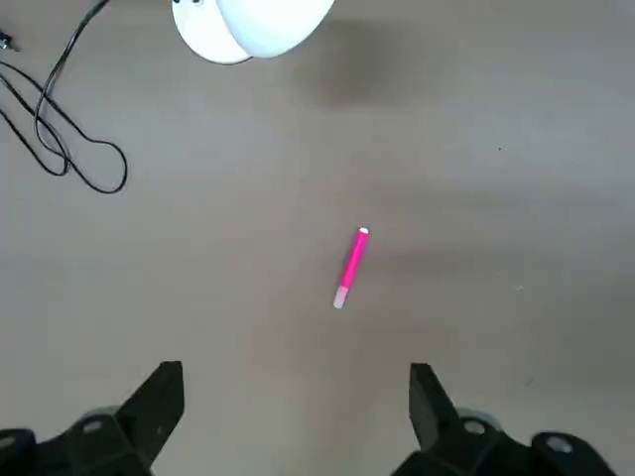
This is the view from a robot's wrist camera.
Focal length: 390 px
**Question:** To line the hand up with the pink marker seen at (362,233), how far left or right, and how far up or down?
**Answer:** right: 6.7 cm, then up: 1.1 cm

**Question:** How far ahead along the tool axis is the pink marker seen at (362,233) from the TCP?
**Answer:** 43.8 cm

